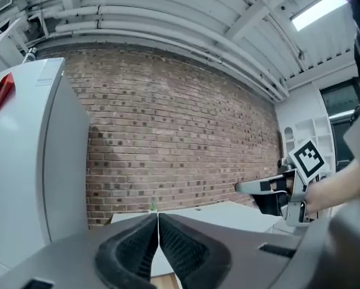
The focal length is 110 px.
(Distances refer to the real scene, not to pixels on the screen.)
The estimated distance from the spot at pixel [102, 87] to the spot at pixel [169, 67] is 75.0 cm.
The camera's distance to the spot at pixel [70, 173] comes out to 38.7 cm.
The estimated depth of the spot at pixel [230, 180] from the camera is 128.3 cm.
